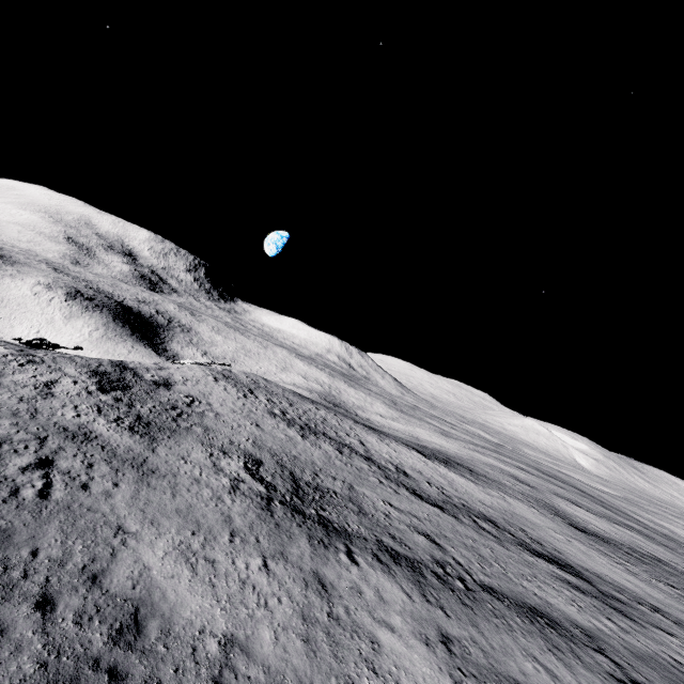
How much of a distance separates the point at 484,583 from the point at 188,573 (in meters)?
13.9

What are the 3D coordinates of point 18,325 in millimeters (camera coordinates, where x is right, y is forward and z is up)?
(-73025, 77250, 3742)

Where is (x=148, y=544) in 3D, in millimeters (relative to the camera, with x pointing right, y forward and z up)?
(-5858, 10328, -6116)

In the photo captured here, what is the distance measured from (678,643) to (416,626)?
59.9 feet

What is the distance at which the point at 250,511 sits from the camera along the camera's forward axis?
14641mm

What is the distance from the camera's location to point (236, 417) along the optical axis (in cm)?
2873

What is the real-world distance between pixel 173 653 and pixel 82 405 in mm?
16334

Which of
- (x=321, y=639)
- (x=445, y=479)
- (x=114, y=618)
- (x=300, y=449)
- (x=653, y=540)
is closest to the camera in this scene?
(x=114, y=618)

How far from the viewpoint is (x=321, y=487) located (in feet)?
69.1

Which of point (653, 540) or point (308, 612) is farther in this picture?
point (653, 540)

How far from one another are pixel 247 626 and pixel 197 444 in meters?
13.1

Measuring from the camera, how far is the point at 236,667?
7.63m

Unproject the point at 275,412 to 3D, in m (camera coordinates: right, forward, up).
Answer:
(-7.04, 36.06, -7.38)

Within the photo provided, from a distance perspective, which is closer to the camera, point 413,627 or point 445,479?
point 413,627

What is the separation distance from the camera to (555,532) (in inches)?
1350

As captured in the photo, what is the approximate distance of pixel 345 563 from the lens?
13.4 meters

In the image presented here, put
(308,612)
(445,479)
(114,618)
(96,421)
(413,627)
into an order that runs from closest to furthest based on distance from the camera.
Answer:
1. (114,618)
2. (308,612)
3. (413,627)
4. (96,421)
5. (445,479)

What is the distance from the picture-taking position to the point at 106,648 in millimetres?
6910

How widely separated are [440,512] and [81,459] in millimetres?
22879

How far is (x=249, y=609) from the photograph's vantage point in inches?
367

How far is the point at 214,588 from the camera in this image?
9586 millimetres

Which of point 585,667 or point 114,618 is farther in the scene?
point 585,667

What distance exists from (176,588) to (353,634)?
516 centimetres
